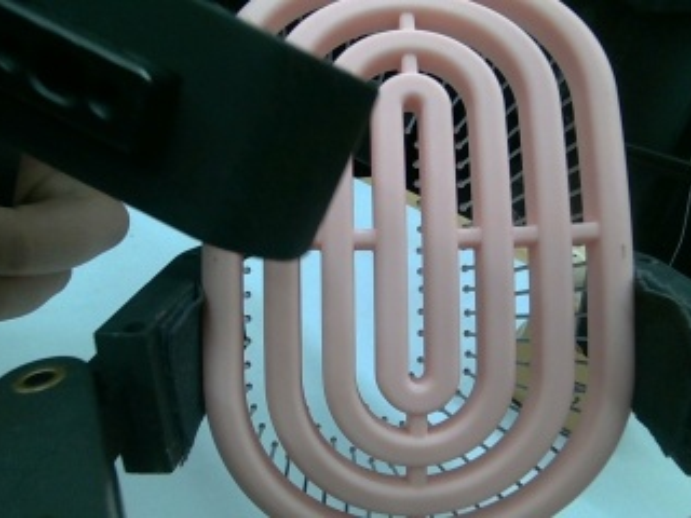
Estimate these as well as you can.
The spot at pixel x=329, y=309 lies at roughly 0.074 m from the camera.
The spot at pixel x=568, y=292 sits 0.072 m from the camera.
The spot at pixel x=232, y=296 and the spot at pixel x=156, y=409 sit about 0.019 m from each other.
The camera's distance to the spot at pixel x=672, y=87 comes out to 1.303 m.
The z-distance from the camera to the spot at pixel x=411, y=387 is 0.073 m.
